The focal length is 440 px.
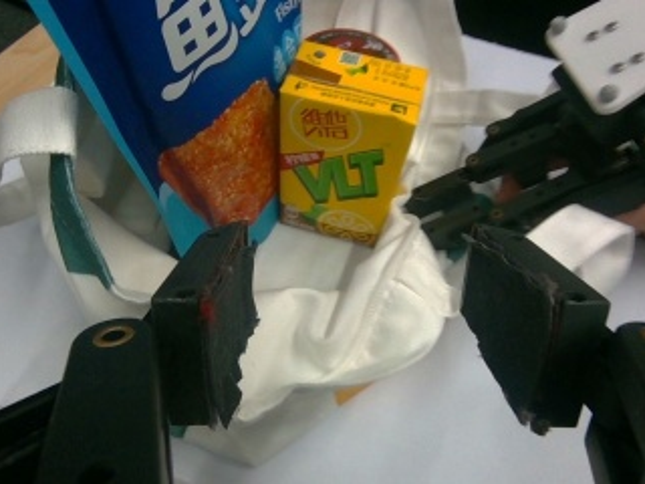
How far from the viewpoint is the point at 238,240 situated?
98mm

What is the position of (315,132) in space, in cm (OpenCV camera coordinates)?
(-0.3, -5.3, 21.0)

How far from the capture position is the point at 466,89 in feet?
0.950

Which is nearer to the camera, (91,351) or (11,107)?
(91,351)

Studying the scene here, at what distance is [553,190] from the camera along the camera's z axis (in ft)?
0.744

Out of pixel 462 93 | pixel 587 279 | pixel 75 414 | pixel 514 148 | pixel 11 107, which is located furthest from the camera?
pixel 462 93

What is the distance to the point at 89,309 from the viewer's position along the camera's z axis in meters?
0.169

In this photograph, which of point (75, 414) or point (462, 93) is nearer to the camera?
point (75, 414)

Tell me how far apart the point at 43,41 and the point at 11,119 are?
1.092 feet

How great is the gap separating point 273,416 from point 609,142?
7.92 inches

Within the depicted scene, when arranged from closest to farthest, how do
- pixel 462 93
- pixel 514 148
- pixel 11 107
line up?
pixel 11 107 → pixel 514 148 → pixel 462 93

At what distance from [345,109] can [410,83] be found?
34mm

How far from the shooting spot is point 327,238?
0.279m

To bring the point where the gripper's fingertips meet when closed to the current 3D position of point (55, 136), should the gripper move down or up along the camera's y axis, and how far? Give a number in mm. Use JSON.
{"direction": "up", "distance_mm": 42}

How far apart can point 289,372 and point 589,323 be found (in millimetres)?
129

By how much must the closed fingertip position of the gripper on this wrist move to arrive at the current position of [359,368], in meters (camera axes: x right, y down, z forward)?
(0.006, 0.043, 0.063)

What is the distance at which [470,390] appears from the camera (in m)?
0.239

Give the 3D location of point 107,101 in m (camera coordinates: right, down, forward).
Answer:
(-0.069, -0.045, 0.139)

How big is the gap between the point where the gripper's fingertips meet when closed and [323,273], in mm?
155

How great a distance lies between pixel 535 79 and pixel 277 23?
0.272 meters

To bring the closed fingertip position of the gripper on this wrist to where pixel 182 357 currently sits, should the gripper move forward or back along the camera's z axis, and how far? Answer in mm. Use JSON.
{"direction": "back", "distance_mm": 39}

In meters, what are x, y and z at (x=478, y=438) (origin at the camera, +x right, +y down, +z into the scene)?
(0.081, 0.102, 0.226)

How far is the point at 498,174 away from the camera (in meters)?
0.258

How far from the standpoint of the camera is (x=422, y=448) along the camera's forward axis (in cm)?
22.2

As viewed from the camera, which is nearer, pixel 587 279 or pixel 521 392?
pixel 521 392

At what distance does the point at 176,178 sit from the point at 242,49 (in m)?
0.063

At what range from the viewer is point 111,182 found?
8.28 inches
